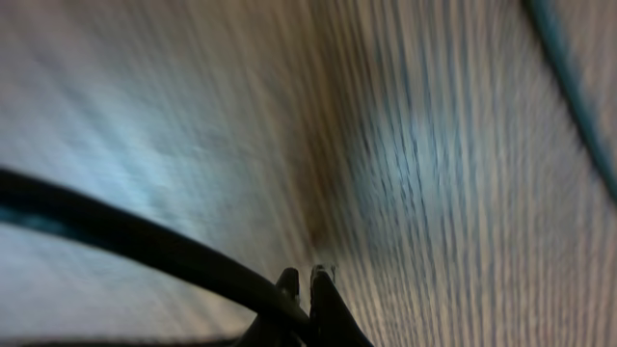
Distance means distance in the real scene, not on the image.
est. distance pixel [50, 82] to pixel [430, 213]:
11.5 cm.
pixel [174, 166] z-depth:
9.2 cm.
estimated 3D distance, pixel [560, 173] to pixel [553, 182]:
0.3 cm.
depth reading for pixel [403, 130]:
9.0 cm.
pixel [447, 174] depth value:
9.6 cm.
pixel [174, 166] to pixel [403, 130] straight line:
6.8 cm.
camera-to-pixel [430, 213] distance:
10.1 cm.
